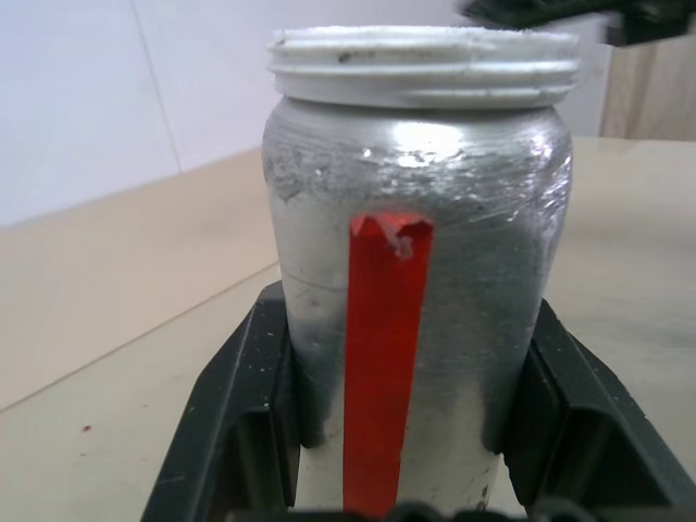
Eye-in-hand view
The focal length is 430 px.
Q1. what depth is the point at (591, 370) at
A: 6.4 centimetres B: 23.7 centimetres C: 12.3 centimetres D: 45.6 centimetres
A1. A

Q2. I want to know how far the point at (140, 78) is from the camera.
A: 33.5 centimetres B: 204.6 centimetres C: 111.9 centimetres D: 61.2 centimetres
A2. D

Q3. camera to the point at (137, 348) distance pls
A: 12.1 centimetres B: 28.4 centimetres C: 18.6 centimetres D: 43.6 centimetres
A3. B

